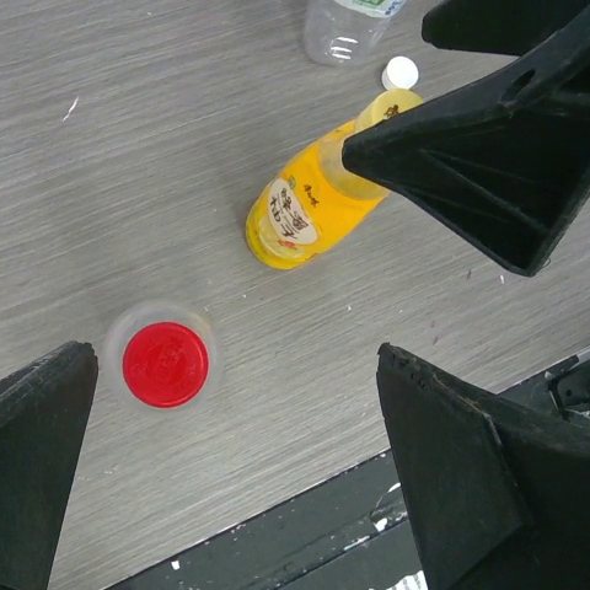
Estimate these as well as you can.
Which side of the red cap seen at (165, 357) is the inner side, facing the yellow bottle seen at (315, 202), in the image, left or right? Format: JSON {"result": "right"}
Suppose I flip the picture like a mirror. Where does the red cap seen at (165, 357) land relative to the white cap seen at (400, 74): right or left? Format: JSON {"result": "right"}
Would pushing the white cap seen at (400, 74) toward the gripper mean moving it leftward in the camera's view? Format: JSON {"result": "yes"}
